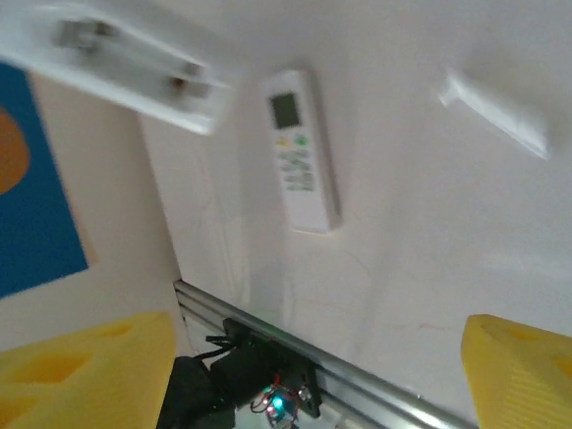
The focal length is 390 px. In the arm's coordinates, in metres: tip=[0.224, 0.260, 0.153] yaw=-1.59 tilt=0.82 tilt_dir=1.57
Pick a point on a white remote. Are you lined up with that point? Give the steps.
White remote: pixel (302, 163)
Spot straight below the gripper: (549, 166)
Offset right in the picture ~ -0.166 m
Offset up in the picture ~ -0.047 m
Picture right, in the arm's axes = (cos(yaw), sin(yaw)) = (cos(-1.59), sin(-1.59)) = (-0.019, -1.000)
Picture up, in the arm's axes = (-sin(yaw), cos(yaw)) = (1.000, -0.019)
Move = offset right * picture right + offset up * picture up = -0.166 * (-0.019, -1.000) + (-0.047) * (1.000, -0.019) = (-0.044, 0.167) m
Target = tip + move = (0.224, 0.260) + (-0.044, 0.167) = (0.180, 0.427) m
Length of the move = sqrt((-0.044)**2 + 0.167**2) = 0.173 m
Lined up (within 0.02 m)? 0.173 >= 0.02, so no
